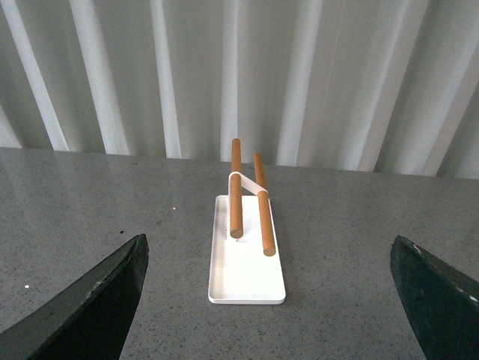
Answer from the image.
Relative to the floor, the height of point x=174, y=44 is 26.9 cm.
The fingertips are 27.7 cm off the floor.
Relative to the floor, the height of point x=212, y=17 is 31.7 cm.
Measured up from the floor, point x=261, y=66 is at 23.2 cm.
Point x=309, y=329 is 0.0 cm above the floor.
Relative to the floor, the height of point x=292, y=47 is 27.2 cm.
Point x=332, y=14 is 33.5 cm above the floor.
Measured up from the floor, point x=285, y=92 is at 17.9 cm.
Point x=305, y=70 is 23.3 cm above the floor.
